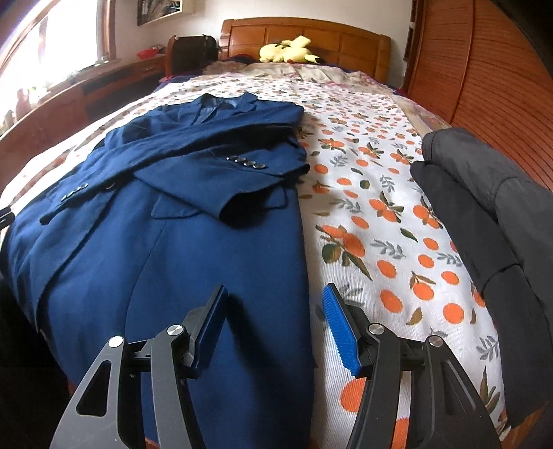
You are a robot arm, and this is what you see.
The spot at pixel (228, 257) appears at a camera distance of 143 millimetres.
In the real scene, the spot at pixel (380, 185) and the spot at pixel (134, 238) are separated by 305 millimetres, point to point.
Comparing the spot at pixel (135, 288) and the spot at pixel (380, 185), the more distant object is the spot at pixel (380, 185).
Seen from the camera, of the spot at pixel (414, 227) and the spot at pixel (197, 151) the further one is the spot at pixel (197, 151).
The camera sees the spot at pixel (328, 136) at a depth of 366 millimetres.
As far as I can tell, the spot at pixel (134, 238) is 159 millimetres from the camera.
